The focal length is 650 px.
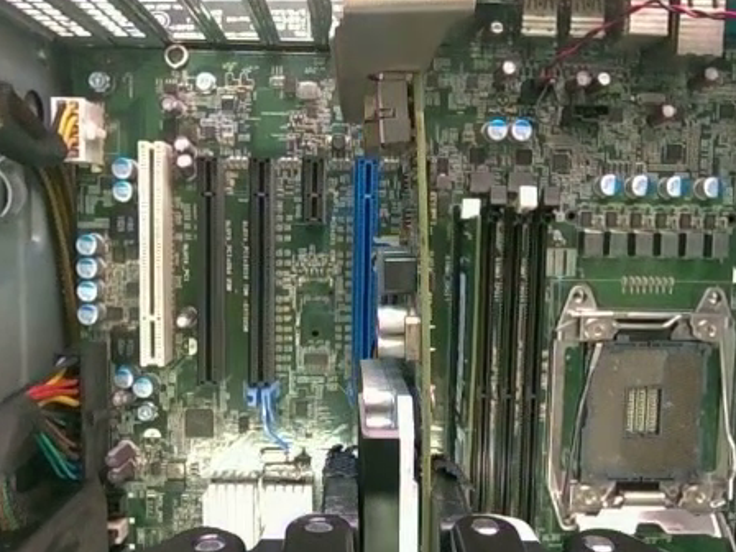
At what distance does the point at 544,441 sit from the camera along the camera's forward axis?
0.268 metres

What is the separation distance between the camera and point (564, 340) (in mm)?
264

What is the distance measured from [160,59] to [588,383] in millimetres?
215

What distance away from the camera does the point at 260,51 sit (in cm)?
25.3

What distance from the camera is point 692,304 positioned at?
26.6 cm

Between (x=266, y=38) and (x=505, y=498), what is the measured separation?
0.676 ft

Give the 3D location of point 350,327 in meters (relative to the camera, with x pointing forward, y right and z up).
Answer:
(0.263, -0.007, -0.021)

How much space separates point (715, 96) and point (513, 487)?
17.9cm

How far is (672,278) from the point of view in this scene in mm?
265

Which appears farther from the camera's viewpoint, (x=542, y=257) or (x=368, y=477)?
(x=542, y=257)

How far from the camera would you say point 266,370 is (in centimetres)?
25.3

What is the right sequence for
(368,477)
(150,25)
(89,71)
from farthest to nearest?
(89,71) > (150,25) > (368,477)

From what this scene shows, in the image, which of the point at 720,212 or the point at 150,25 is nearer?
the point at 150,25

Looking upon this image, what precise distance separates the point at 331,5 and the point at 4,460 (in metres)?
0.175

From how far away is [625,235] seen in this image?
256mm

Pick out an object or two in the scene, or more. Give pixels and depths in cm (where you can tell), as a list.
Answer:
- gpu [390,441]
- green motherboard [301,326]: 26.2 cm
- CPU socket [638,424]: 26.8 cm

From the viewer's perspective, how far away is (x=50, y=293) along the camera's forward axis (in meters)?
0.249

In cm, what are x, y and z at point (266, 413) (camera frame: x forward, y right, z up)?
(25.5, -4.0, -5.4)
